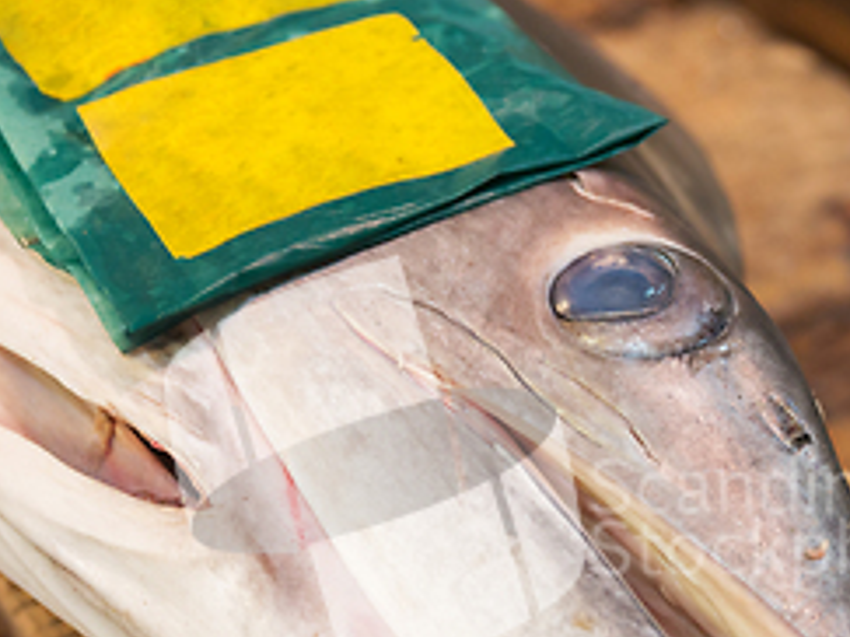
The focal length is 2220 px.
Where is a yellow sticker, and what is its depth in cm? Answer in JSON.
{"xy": [288, 131], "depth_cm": 95.4}
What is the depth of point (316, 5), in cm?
102.5
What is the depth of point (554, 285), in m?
0.909
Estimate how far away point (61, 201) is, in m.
0.942
